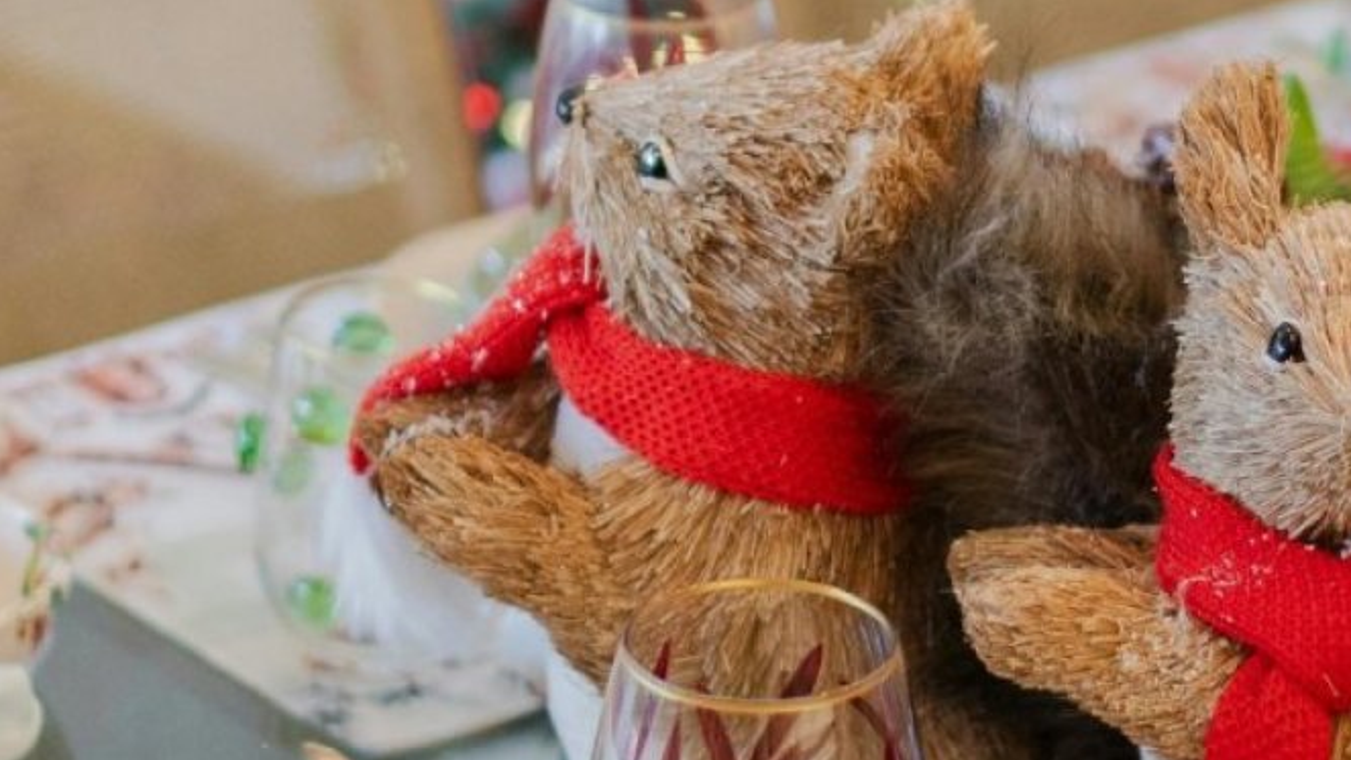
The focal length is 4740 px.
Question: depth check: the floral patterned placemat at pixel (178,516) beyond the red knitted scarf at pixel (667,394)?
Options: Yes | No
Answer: Yes

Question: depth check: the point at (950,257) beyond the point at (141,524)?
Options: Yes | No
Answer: No

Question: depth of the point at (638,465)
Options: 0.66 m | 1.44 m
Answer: 1.44 m

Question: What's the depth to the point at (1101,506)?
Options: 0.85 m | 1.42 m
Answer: 1.42 m

